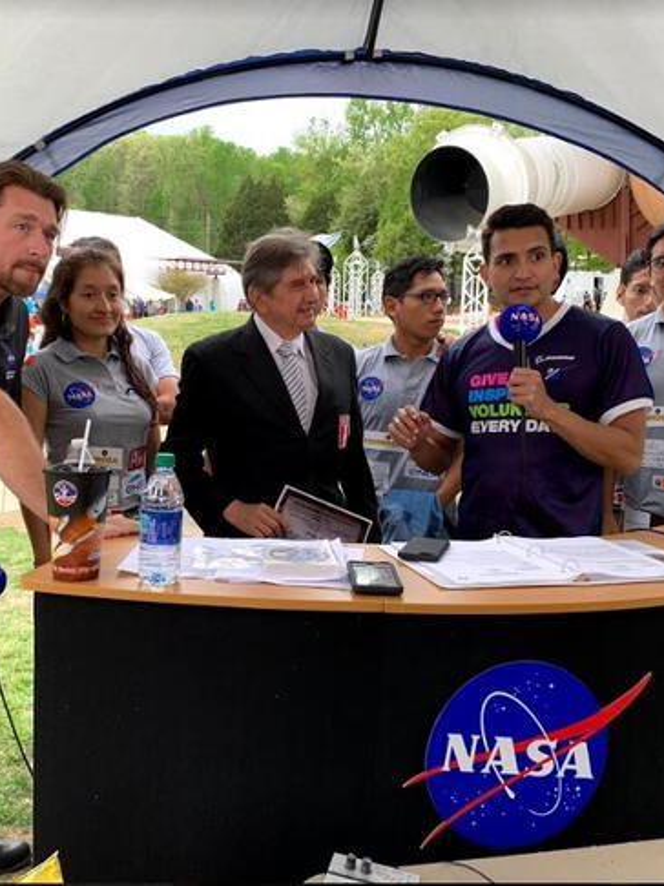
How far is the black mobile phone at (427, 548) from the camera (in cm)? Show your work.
Edge pixels: (398, 550), (447, 550)
Real size across the line of sight ≈ 11.9 cm
Size in the image = 447 - 398 = 49 px
Focal length ≈ 900 px
Depth = focal length * real size / size in the image = 900 * 11.9 / 49 = 218.6 cm
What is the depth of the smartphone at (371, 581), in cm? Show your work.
Edge pixels: (347, 577), (400, 579)
Real size across the line of sight ≈ 11.4 cm
Size in the image = sqrt((400 - 347)^2 + (579 - 577)^2) = 53 px
Depth = focal length * real size / size in the image = 900 * 11.4 / 53 = 193.6 cm
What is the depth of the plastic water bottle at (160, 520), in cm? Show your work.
Edge pixels: (166, 452), (156, 587)
Real size across the line of sight ≈ 28.1 cm
Size in the image = sqrt((166 - 156)^2 + (587 - 452)^2) = 135 px
Depth = focal length * real size / size in the image = 900 * 28.1 / 135 = 187.3 cm
